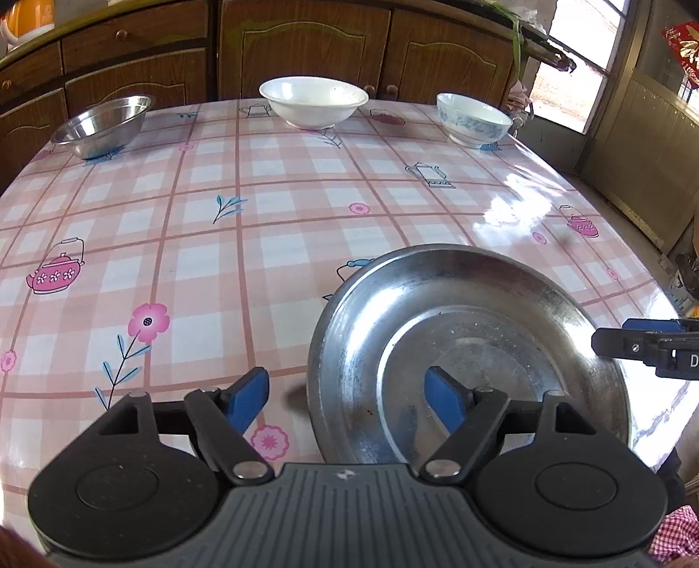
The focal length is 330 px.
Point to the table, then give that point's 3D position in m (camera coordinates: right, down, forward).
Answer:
[261,244], at (-0.067, -0.042, 0.247)

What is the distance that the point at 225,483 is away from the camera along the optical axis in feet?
0.19

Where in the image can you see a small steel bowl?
(102, 127)

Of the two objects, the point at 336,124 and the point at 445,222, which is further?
the point at 336,124

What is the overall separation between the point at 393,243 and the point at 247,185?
154 mm

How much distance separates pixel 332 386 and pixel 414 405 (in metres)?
0.05

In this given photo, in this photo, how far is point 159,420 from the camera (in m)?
0.08

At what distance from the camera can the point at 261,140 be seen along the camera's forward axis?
36.8cm

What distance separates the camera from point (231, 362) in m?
0.18

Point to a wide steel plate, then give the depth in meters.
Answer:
[480, 306], 0.203 meters

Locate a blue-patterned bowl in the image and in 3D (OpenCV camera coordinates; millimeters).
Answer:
[473, 117], at (181, -260, 394)

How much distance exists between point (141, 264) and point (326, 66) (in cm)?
63.3

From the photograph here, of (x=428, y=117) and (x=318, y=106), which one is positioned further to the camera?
(x=428, y=117)

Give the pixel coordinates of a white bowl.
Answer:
(313, 102)

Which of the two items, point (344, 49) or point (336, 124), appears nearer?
point (336, 124)

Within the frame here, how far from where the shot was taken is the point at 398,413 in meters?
0.16

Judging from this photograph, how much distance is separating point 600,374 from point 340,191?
0.897 feet

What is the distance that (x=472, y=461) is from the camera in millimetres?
63

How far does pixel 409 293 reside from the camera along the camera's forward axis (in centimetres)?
19.7

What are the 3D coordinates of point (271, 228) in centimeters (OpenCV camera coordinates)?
(-6.3, -5.7, 25.9)

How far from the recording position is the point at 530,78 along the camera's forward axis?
1.11 m

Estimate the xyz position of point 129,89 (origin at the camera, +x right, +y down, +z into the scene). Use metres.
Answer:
(-0.492, -0.471, 0.498)
